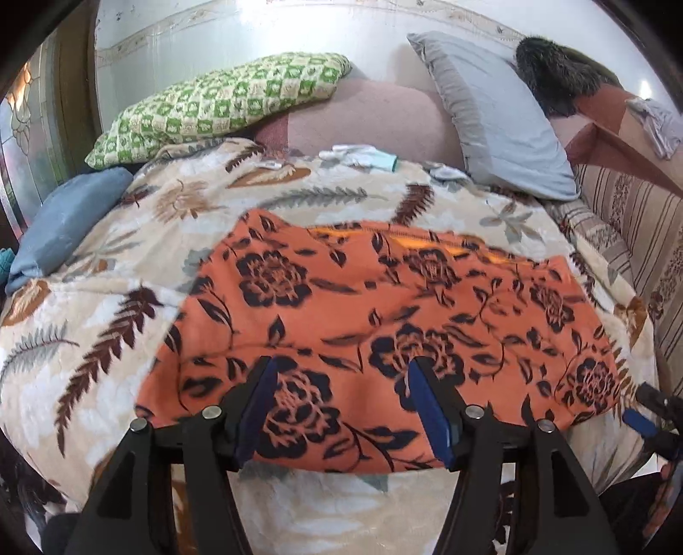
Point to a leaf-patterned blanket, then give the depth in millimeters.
(x=127, y=265), 254 millimetres
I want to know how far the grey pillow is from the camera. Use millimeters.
402 millimetres
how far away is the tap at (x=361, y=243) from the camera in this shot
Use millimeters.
No tap in view
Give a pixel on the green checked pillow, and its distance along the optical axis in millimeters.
(x=222, y=102), 396 millimetres
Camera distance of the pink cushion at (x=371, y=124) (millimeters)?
509 millimetres
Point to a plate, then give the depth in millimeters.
Not in the image
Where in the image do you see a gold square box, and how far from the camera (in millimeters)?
Can't see any gold square box
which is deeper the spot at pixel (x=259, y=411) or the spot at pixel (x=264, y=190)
The spot at pixel (x=264, y=190)
